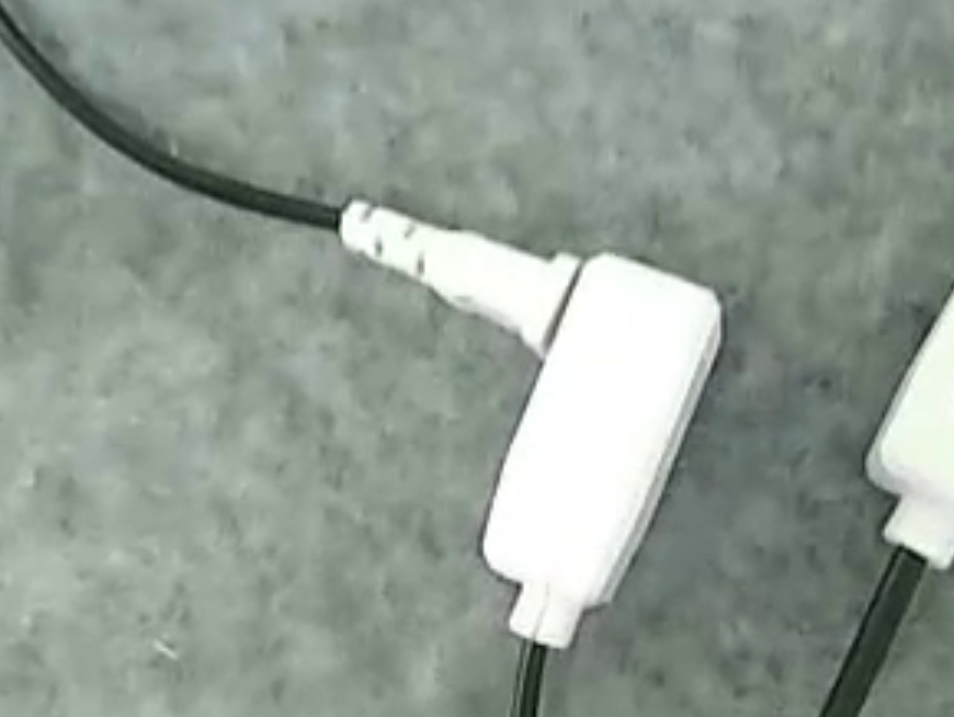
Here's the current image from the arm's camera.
What's the overall length of the white socket block at x=636, y=343?
[1] 1 cm [2] 3 cm [3] 6 cm [4] 11 cm
[3]
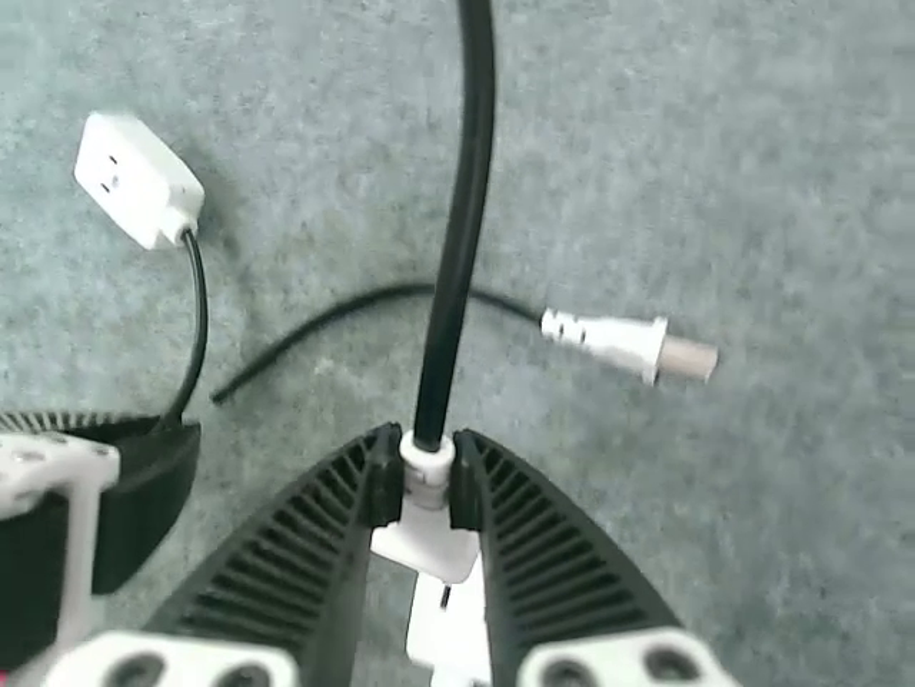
What's the overall length of the white plug at x=129, y=171?
[1] 10 cm [2] 6 cm [3] 18 cm
[2]
